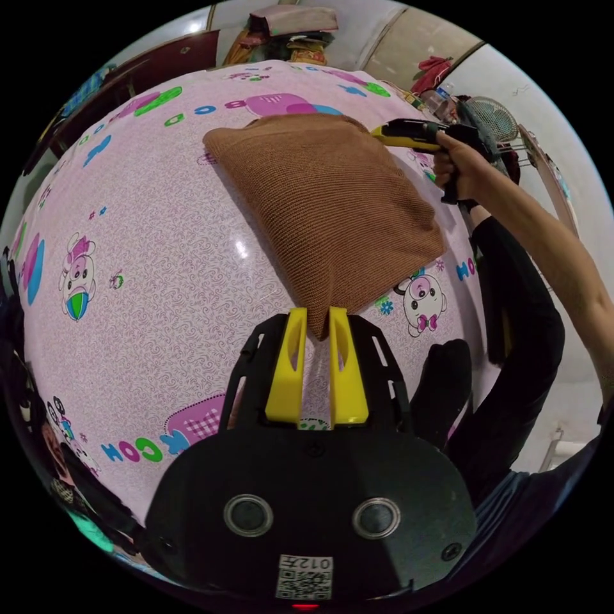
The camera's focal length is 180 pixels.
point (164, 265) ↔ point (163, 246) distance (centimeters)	2.8
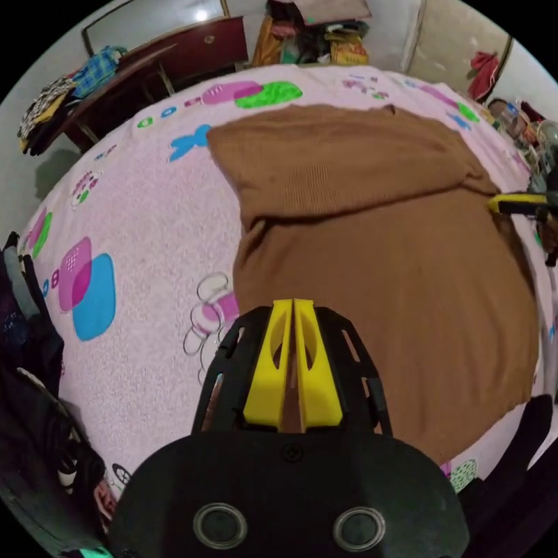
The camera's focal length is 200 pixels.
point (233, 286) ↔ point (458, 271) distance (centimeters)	31.9
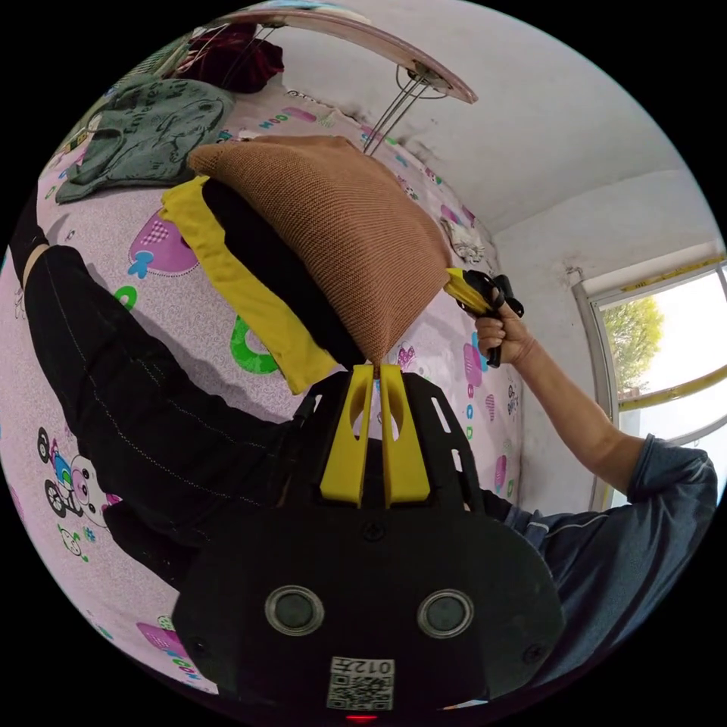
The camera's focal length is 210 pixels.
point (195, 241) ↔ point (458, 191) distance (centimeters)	173.4
